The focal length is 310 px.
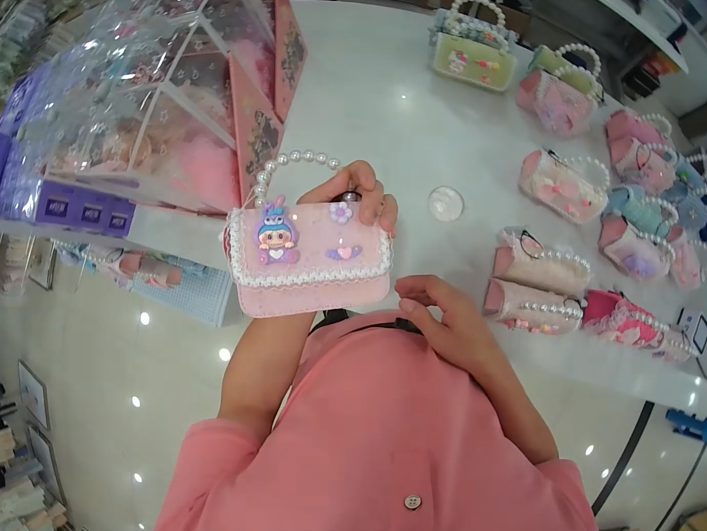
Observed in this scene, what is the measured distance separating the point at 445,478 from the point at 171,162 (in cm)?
40.9

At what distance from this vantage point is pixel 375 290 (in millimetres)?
303

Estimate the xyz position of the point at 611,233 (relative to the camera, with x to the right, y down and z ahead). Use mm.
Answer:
(526, -82, 477)

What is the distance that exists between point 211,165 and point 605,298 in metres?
0.644

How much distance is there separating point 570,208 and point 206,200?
585mm

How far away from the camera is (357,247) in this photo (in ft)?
0.934

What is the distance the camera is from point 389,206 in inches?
11.57

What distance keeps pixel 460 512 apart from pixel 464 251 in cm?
42.7

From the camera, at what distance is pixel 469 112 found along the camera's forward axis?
1.741 feet

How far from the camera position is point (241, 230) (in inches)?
10.35

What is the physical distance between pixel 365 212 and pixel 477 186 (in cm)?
33.5

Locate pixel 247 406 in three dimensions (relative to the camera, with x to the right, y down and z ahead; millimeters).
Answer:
(-122, 162, 322)

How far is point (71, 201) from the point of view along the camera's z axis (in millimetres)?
364

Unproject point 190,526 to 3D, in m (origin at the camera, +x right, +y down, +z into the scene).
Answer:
(-0.119, 0.191, 0.147)

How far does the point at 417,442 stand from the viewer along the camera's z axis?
0.709 ft

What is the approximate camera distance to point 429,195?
20.78 inches

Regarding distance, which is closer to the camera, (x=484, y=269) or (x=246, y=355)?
(x=246, y=355)

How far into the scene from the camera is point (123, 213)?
533mm

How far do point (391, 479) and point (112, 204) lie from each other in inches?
26.17
